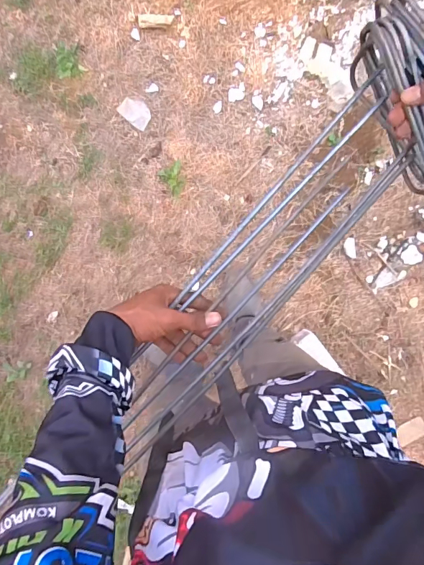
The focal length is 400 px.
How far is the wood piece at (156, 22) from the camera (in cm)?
109.4
